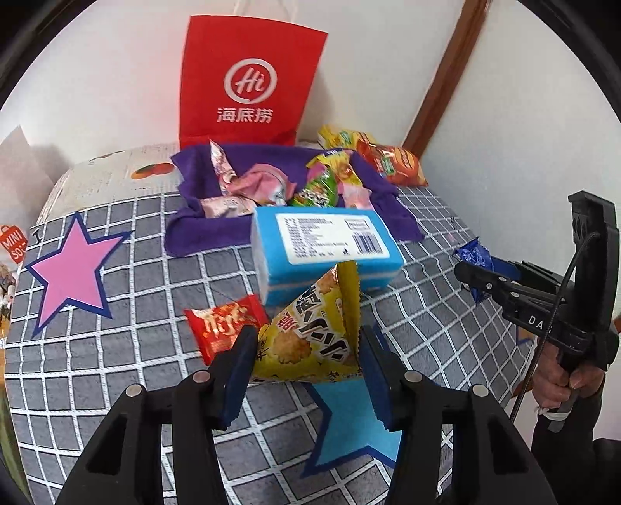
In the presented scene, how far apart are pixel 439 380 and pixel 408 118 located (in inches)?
29.56

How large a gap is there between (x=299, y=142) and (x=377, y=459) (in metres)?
0.608

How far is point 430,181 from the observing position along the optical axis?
69.4cm

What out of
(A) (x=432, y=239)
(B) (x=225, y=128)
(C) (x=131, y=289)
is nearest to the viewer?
(C) (x=131, y=289)

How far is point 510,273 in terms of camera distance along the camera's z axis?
172 mm

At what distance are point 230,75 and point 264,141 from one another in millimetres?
150

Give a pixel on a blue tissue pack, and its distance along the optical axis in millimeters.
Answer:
(326,249), 228 millimeters

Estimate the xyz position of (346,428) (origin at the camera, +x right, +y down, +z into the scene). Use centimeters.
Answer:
(3.6, 14.1, 17.7)

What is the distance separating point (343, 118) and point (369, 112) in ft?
0.291

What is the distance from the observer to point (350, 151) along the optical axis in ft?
1.291

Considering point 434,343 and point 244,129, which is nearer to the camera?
point 434,343

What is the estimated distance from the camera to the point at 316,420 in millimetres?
176

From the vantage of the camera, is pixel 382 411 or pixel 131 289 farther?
pixel 131 289

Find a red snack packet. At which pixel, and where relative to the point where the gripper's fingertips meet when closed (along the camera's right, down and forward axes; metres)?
(221, 326), offset (-0.072, 0.014, 0.062)

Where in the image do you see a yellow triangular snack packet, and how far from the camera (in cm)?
(311,334), 10.5 cm

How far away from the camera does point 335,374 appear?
0.109 metres

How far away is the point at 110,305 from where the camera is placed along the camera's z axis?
18.3 centimetres

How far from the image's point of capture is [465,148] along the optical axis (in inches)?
21.07

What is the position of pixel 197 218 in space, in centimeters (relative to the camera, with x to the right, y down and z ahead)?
(-11.7, -5.5, 23.4)

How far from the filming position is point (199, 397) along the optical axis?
2.37 inches
